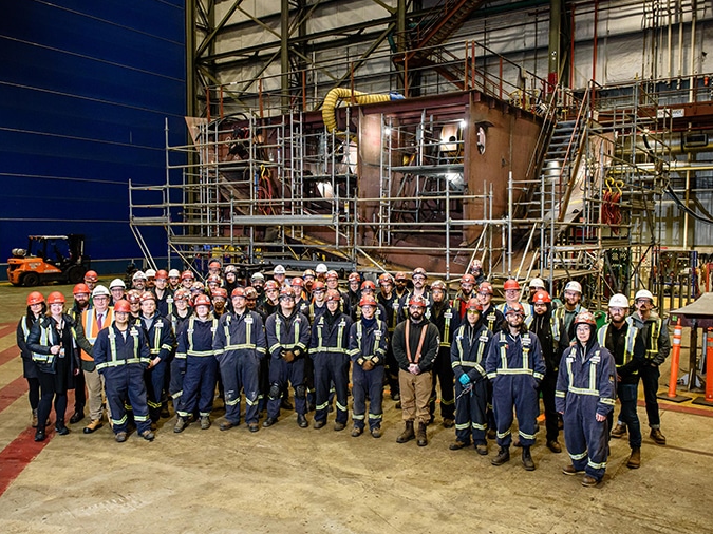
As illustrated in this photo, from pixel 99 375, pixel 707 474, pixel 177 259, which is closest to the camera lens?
pixel 707 474

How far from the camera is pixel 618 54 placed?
2090cm

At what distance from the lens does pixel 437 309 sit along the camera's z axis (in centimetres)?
852

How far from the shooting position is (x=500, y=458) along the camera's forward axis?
676 centimetres

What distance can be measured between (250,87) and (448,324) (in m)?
24.8

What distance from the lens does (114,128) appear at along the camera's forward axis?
28.5 metres

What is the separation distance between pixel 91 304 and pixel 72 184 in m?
20.5

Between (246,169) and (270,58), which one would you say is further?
(270,58)

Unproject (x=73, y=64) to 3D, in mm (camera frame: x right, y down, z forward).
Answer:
(-12385, -8848, 26802)

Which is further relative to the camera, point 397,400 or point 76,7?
point 76,7

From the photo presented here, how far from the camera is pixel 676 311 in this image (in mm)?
8745

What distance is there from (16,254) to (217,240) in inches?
544

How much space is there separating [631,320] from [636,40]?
1690 centimetres

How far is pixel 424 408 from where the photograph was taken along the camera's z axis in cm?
747

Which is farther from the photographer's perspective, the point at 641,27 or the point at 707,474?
the point at 641,27

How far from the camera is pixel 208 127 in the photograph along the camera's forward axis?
60.5ft

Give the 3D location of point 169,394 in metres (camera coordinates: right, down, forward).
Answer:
(-2.64, 1.80, 8.65)

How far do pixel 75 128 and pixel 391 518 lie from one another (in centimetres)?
2637

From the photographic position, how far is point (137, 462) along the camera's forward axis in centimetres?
690

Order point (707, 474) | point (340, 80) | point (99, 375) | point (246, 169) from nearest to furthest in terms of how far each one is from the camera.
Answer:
point (707, 474)
point (99, 375)
point (246, 169)
point (340, 80)

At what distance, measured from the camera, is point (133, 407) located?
25.0ft

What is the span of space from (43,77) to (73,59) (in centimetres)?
163

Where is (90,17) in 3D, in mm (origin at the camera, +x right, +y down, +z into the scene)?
(-11855, -11124, 27297)
